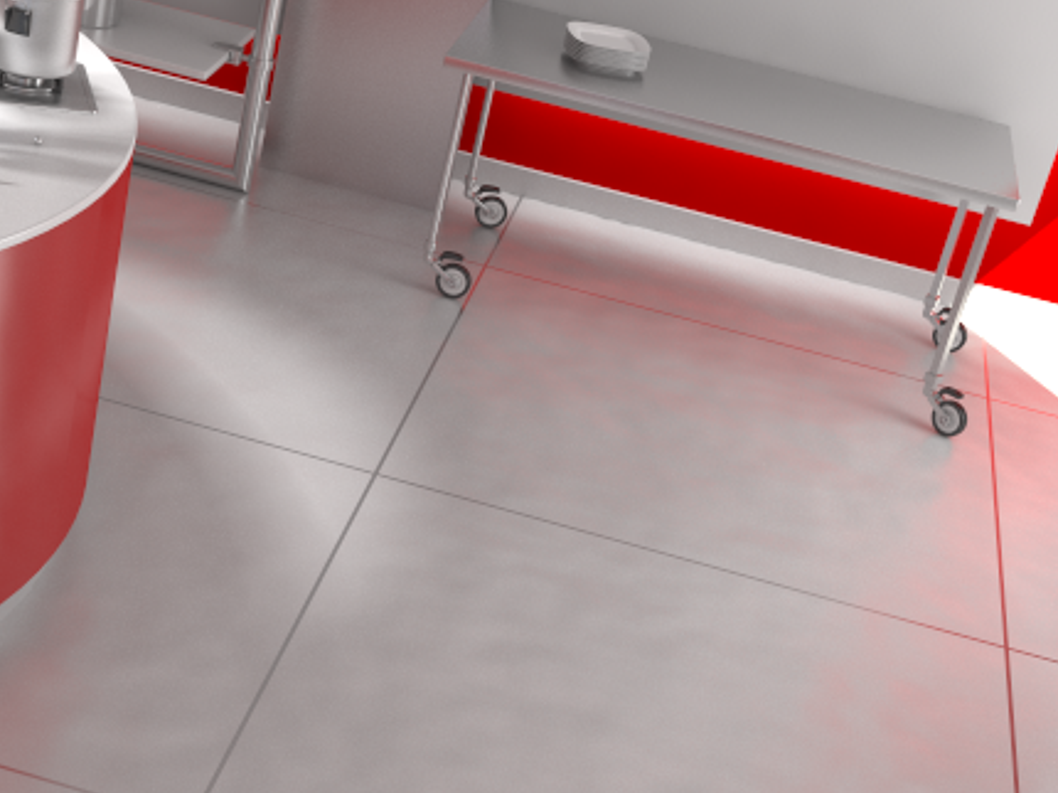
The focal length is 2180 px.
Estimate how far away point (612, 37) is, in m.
6.005
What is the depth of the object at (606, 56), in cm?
603.5
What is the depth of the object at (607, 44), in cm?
602.5
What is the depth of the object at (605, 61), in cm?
604.0
